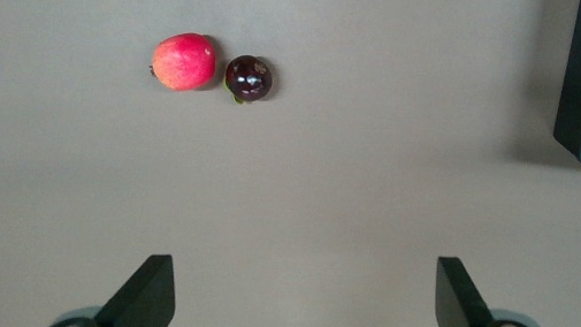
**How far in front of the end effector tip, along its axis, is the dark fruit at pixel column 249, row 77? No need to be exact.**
I'd say 41 centimeters.

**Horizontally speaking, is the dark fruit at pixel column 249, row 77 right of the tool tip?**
Nope

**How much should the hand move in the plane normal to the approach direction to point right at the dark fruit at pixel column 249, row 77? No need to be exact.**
It's 10 centimeters to the left and 7 centimeters up.

